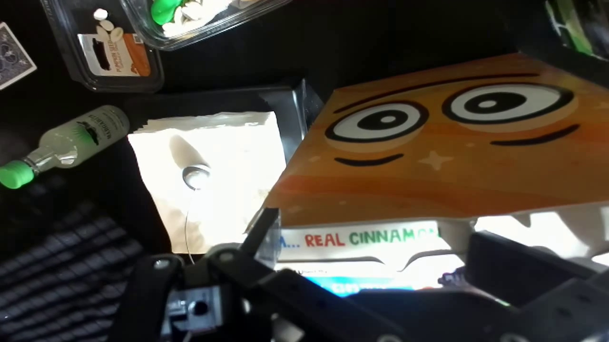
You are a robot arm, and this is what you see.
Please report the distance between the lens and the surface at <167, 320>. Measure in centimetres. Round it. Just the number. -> 8
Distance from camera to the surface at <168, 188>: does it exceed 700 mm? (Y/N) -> N
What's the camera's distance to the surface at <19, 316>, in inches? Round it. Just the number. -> 31
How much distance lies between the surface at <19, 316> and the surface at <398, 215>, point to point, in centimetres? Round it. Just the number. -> 100
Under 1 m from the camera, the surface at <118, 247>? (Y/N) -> Y
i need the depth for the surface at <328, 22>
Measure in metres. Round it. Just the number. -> 0.37
